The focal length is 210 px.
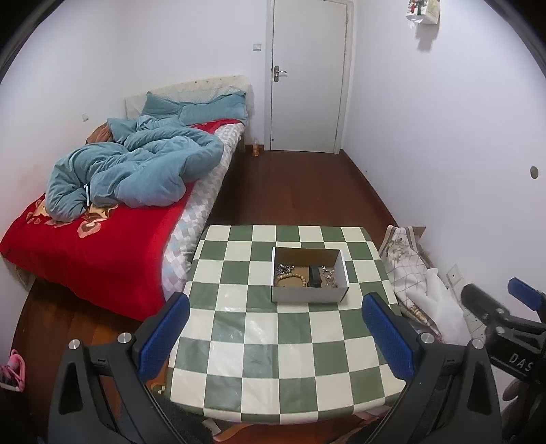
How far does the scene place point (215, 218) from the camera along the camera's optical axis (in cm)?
144.2

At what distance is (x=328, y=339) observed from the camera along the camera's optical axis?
1.384 feet

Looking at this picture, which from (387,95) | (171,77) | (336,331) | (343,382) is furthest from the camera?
(171,77)

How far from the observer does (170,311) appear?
0.088 metres

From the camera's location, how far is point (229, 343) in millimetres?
410

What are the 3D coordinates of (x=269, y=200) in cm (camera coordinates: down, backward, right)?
(-24.3, -162.7, -4.3)

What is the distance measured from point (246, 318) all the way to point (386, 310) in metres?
0.424

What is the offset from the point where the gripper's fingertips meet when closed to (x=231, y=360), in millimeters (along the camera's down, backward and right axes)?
(240, -249, -94)

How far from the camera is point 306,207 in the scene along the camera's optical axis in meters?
1.577

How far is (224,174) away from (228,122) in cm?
91.6

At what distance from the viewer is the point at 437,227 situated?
0.896 metres

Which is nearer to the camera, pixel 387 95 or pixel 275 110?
pixel 387 95

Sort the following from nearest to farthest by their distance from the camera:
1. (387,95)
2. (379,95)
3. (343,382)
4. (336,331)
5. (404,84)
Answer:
(343,382)
(336,331)
(404,84)
(387,95)
(379,95)

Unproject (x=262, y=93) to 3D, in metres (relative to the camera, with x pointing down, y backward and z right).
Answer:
(-1.528, -1.954, -0.140)

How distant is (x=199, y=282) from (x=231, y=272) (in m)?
0.093

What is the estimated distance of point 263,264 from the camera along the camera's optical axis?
0.582 meters

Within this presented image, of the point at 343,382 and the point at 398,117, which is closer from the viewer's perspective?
the point at 343,382

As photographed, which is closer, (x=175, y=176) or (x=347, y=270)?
(x=347, y=270)

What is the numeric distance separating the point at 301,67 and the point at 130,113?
214.5 cm

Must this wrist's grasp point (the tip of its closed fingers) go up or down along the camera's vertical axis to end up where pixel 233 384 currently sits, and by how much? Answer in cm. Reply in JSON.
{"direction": "down", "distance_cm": 27.6}

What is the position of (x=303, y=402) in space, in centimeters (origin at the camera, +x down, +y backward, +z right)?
(34.2, -31.3, 5.6)

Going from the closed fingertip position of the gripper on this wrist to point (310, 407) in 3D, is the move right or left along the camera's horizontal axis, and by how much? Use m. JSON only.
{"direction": "right", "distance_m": 0.070}

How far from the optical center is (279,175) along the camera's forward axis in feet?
6.369

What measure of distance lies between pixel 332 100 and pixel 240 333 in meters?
2.452

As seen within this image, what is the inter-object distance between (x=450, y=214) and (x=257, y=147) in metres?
2.049

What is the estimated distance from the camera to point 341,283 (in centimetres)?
49.7

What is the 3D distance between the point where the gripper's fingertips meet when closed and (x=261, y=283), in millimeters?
419
